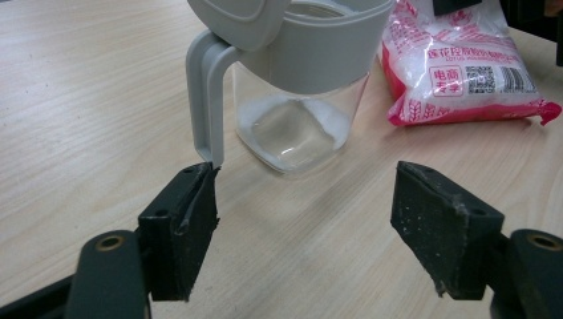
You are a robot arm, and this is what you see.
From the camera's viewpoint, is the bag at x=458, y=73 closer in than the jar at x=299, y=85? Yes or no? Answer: no
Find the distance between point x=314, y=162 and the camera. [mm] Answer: Estimated at 205 mm.
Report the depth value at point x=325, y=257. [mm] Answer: The depth is 161 mm.
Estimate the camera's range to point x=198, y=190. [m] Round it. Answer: Roughly 0.08 m.
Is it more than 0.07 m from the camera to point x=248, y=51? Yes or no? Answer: yes
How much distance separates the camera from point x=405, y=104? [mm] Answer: Somewhere near 225 mm.
